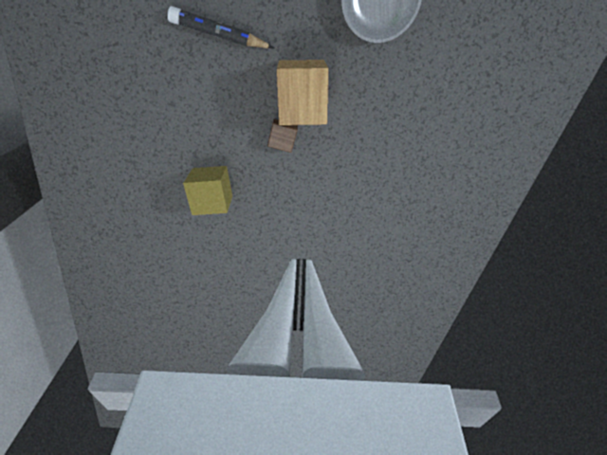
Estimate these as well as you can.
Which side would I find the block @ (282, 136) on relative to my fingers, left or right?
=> left
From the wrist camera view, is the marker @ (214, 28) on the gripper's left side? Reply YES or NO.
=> YES
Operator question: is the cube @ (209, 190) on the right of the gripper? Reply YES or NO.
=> NO
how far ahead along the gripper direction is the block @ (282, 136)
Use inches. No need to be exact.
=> approx. 12 in
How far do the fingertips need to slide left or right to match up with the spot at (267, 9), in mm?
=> 49 mm left
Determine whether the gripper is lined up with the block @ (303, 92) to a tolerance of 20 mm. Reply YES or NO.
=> NO
